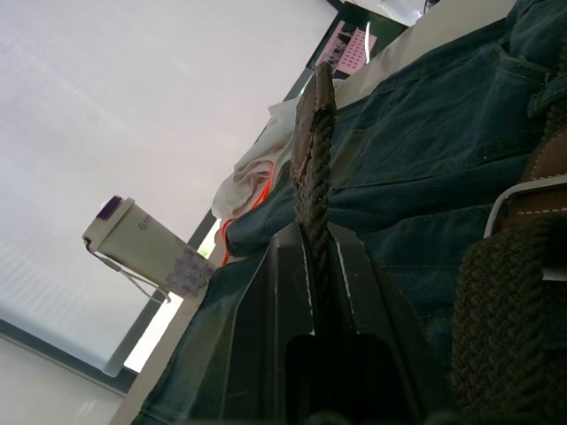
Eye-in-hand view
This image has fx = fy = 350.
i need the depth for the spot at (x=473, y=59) 294 millimeters
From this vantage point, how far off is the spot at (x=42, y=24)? 823 millimeters
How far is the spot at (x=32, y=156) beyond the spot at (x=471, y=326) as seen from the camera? 638 millimeters
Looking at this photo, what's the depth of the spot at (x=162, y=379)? 414 millimeters
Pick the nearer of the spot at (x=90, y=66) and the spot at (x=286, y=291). The spot at (x=286, y=291)
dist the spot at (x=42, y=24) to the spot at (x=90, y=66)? 144 millimeters
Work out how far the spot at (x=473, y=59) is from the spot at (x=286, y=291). 317 millimeters
